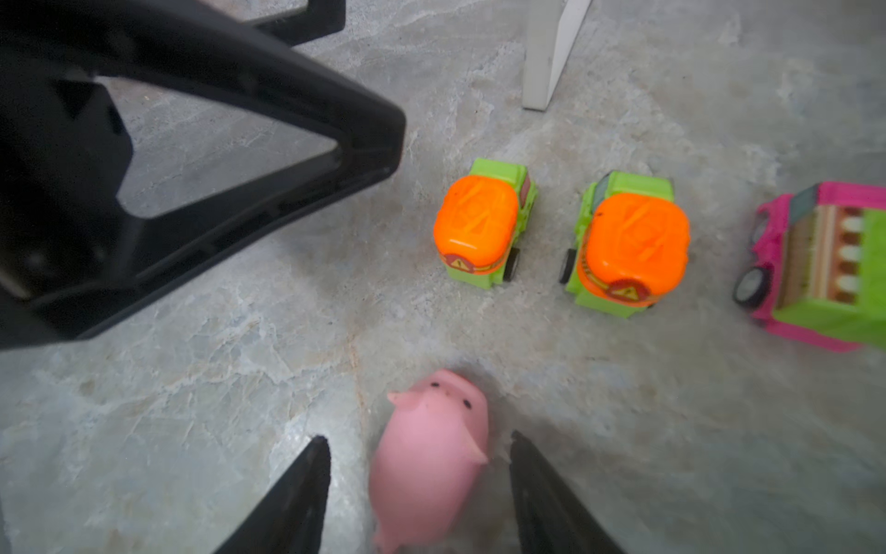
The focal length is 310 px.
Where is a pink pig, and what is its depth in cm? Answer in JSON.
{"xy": [429, 460], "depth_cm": 8.8}
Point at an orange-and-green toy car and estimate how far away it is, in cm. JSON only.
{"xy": [625, 260], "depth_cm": 8.5}
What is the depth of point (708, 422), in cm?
9.8
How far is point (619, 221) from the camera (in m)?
0.090
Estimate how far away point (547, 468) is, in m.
0.081
